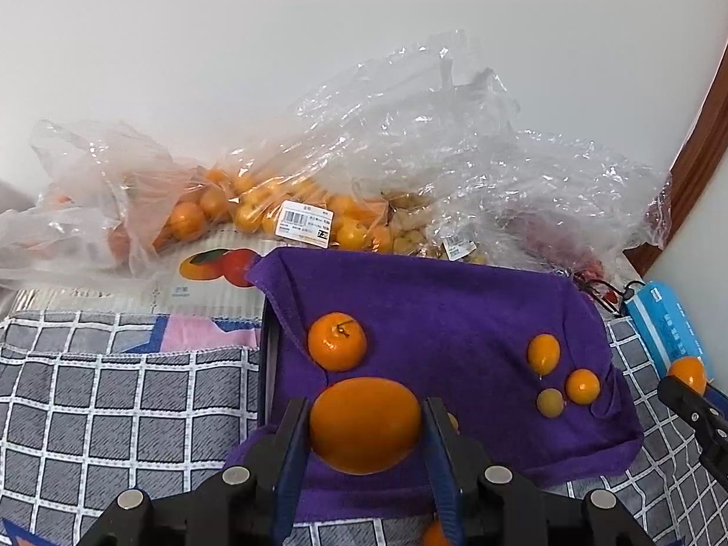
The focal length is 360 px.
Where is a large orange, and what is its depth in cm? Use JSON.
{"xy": [363, 420], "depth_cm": 10.4}
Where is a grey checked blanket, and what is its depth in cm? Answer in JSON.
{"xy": [74, 420], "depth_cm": 19.5}
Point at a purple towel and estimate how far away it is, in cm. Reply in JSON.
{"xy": [451, 330], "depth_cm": 32.0}
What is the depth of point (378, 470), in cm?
10.9
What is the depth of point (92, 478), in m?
0.17
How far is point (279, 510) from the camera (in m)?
0.07
